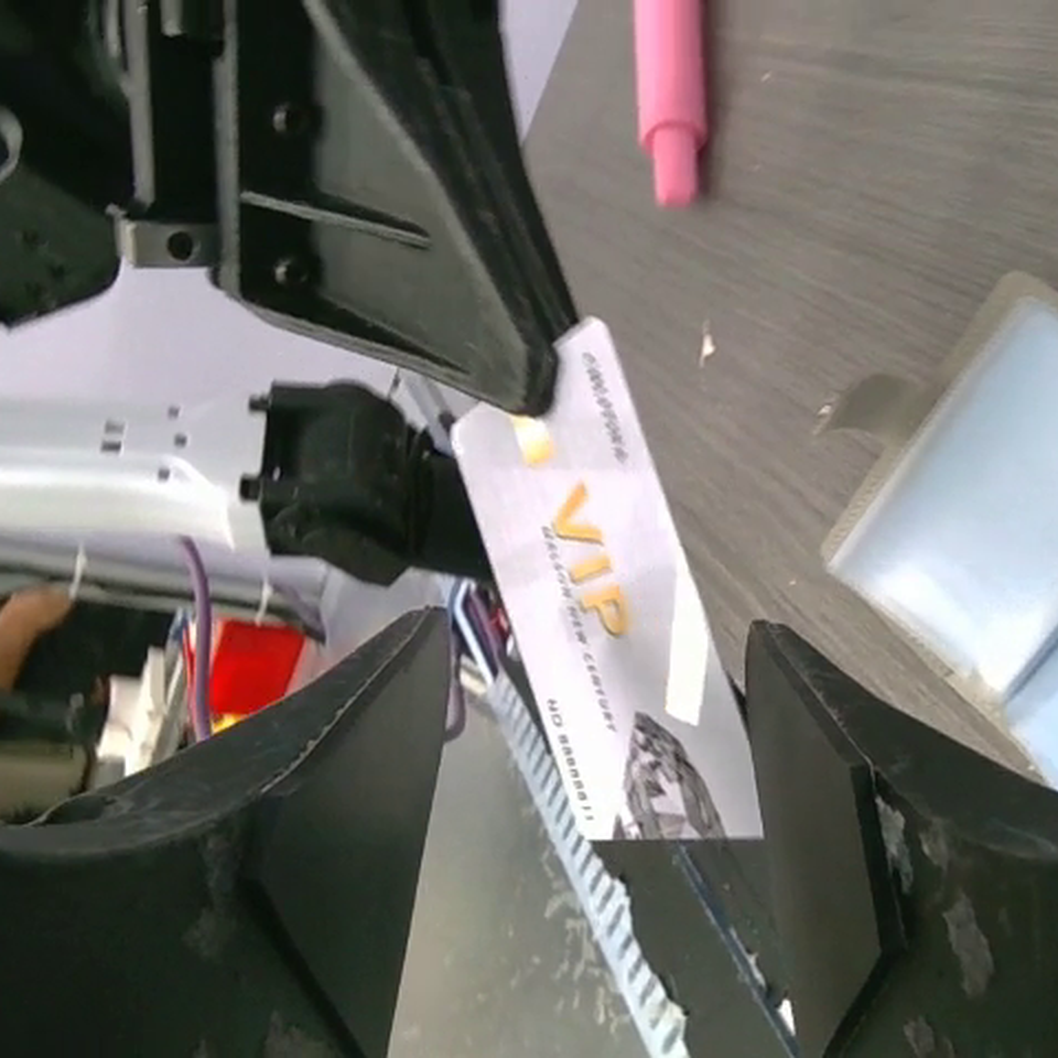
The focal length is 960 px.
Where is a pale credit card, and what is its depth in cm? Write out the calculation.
Pixel: (651, 748)
Edge pixels: (541, 420), (680, 838)
Size in pixels = √((680 − 541)² + (838 − 420)²) = 441 px
Physical size ≈ 7.6 cm
Distance = focal length × physical size / size in pixels = 960 × 7.6 / 441 = 16.5 cm
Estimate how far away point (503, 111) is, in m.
0.18
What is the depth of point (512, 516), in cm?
17.7
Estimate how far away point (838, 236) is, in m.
0.37
